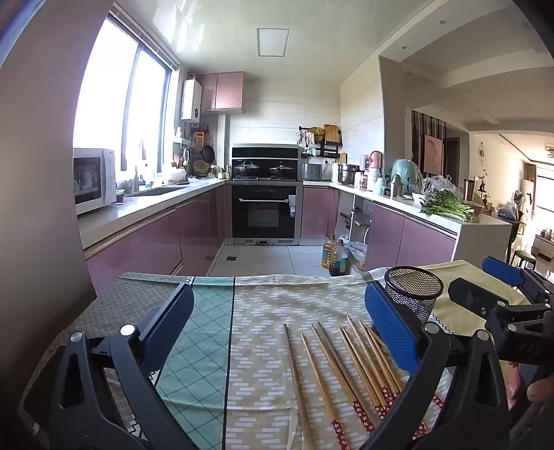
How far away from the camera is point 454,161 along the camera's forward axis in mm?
3157

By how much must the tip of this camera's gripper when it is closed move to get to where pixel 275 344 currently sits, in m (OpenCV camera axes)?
(-0.005, 0.129, 0.126)

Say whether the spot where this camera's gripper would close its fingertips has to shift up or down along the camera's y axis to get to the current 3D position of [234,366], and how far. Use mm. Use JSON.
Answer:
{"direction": "down", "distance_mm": 138}

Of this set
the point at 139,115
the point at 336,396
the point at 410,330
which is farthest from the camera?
the point at 139,115

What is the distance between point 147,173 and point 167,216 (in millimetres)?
818

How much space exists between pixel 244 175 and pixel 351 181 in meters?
1.27

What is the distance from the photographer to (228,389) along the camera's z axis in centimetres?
17.7

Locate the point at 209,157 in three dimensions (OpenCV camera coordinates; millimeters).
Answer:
(-957, -908, 2719)

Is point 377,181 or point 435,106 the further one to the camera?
point 435,106

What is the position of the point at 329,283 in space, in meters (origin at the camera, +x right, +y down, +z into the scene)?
(0.100, 0.118, 0.406)

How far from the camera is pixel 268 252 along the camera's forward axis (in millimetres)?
2400

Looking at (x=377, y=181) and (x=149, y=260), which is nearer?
(x=149, y=260)

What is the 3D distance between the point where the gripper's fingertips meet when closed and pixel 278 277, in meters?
0.29

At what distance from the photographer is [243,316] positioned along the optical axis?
313 millimetres

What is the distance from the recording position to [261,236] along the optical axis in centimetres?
259.7

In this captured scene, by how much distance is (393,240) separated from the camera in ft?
3.82

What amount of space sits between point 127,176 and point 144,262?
34.61 inches

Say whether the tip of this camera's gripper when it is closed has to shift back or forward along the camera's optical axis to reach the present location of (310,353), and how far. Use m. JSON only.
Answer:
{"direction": "forward", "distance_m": 0.109}

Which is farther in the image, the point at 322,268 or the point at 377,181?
the point at 322,268

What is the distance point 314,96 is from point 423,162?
7.230 feet

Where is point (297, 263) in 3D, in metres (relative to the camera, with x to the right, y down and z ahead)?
(0.191, 0.407, 2.181)

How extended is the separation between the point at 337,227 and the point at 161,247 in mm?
1864

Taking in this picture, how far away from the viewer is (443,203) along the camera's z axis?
792mm

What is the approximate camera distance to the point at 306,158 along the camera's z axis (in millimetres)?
2888

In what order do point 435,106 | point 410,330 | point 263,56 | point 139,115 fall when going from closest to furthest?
1. point 410,330
2. point 139,115
3. point 263,56
4. point 435,106

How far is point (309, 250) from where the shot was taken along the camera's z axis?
8.215ft

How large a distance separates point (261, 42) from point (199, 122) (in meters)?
1.45
